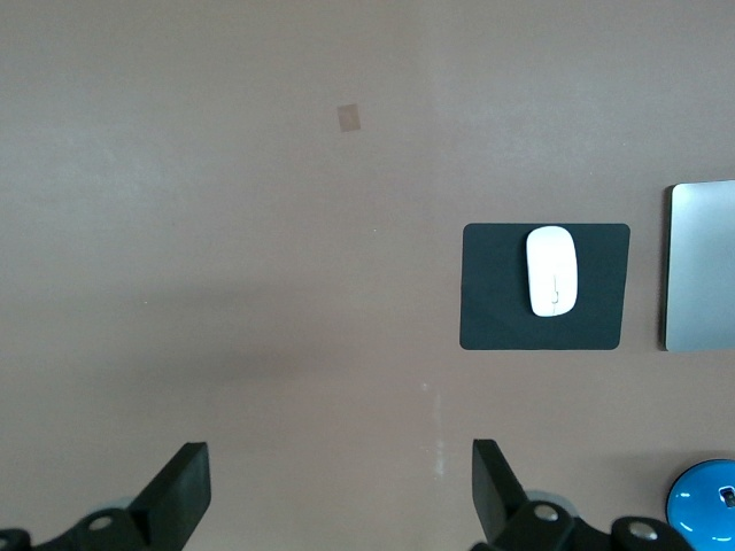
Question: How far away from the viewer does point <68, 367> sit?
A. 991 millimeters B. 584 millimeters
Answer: B.

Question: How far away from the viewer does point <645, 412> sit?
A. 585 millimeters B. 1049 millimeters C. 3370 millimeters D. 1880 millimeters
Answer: A.

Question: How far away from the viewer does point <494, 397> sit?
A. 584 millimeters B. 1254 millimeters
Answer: A.

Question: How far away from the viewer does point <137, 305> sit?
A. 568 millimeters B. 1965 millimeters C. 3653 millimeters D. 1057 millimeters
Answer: A.

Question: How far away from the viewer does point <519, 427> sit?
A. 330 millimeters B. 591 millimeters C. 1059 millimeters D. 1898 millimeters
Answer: B.

